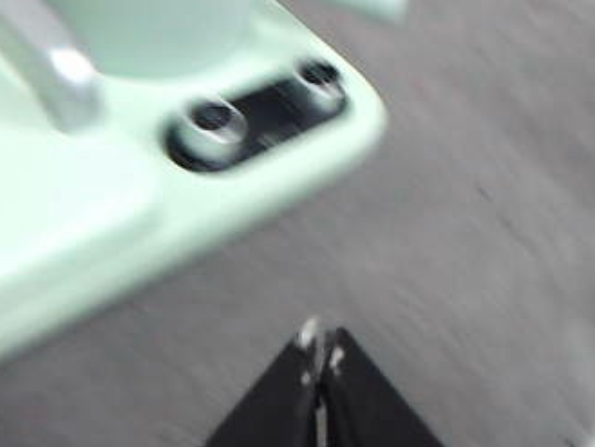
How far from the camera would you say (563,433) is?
45.9cm

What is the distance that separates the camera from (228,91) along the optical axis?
484 millimetres

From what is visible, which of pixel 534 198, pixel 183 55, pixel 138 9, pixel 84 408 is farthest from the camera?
pixel 534 198

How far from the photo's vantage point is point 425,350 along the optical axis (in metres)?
0.472

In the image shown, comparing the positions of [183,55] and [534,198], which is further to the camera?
[534,198]

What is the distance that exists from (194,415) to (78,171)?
0.132 metres

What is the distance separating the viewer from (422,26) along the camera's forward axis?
0.691 metres

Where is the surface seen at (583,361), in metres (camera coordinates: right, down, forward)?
(0.171, 0.082, 0.496)

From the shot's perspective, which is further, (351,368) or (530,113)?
(530,113)

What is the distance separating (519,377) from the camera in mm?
477

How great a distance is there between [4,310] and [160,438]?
9.8cm

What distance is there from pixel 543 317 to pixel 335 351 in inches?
16.78

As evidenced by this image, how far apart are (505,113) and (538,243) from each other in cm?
13.4

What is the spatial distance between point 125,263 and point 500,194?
288mm

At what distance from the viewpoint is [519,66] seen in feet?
2.265

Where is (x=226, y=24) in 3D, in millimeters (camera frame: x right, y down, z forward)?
(-41, -116, 473)

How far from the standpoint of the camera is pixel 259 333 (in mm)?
452

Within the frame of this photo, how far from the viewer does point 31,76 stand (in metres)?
0.404

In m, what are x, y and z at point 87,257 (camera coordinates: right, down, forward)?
(-0.095, 0.015, 0.376)

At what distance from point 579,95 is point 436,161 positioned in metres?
0.185

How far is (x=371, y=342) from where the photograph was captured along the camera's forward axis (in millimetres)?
466

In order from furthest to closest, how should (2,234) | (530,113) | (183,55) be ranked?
1. (530,113)
2. (183,55)
3. (2,234)

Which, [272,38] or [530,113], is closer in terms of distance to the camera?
[272,38]
